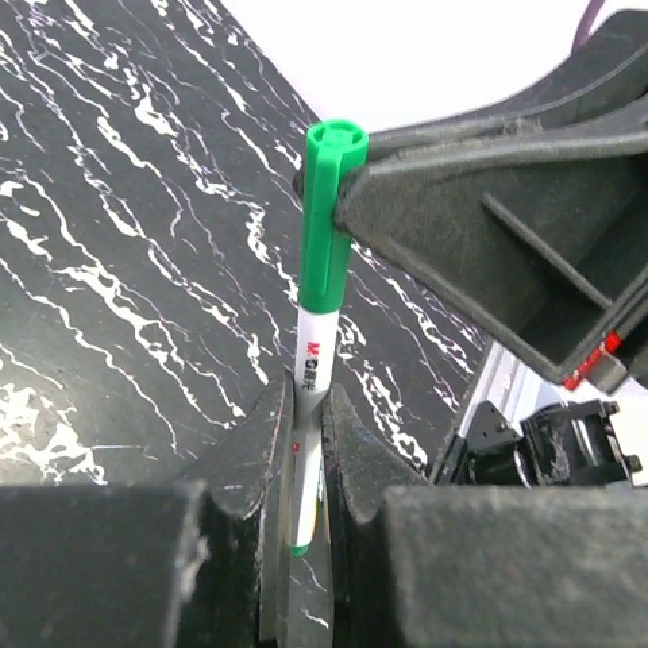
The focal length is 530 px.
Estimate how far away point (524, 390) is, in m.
0.671
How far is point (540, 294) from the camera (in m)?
0.142
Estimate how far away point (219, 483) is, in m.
0.079
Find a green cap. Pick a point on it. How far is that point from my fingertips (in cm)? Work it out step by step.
Where the fingertips would meet: pixel (308, 394), depth ≈ 14.9 cm
Green cap: pixel (338, 145), depth ≈ 10.6 cm
Forward = object depth - fingertip depth = 10.6 - 14.9 = -4.3 cm
Right of the fingertips ≈ 0.7 cm
Down from the fingertips ≈ -5.5 cm
Straight-line distance = √(forward² + right² + down²) = √((-4.3)² + 0.7² + (-5.5)²) = 7.0 cm
